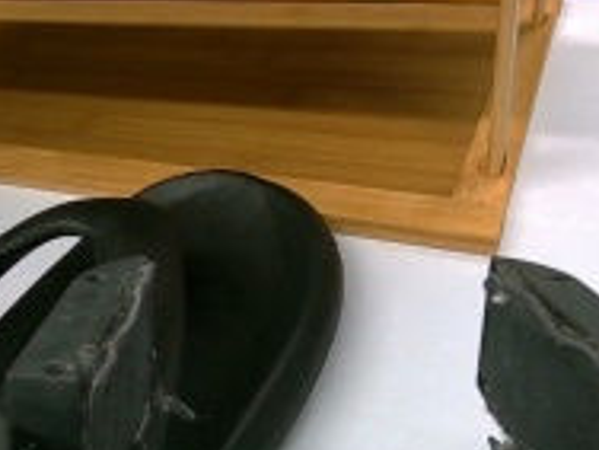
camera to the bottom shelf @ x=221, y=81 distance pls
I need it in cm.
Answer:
38.8
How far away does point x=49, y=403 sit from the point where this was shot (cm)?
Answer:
6.9
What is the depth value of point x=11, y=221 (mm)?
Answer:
319
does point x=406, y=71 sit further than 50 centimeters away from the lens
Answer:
nope
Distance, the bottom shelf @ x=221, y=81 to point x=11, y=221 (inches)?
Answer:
5.5
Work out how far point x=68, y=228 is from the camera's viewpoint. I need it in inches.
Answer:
8.4
